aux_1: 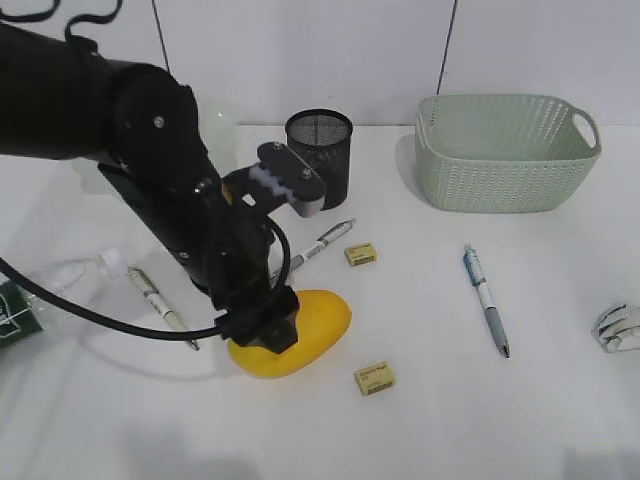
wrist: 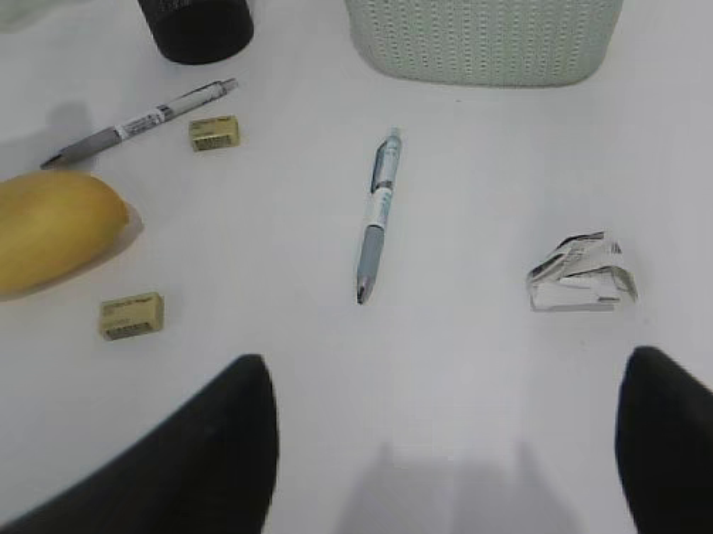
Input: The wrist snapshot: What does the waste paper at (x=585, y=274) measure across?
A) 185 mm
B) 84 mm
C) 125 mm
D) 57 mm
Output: D
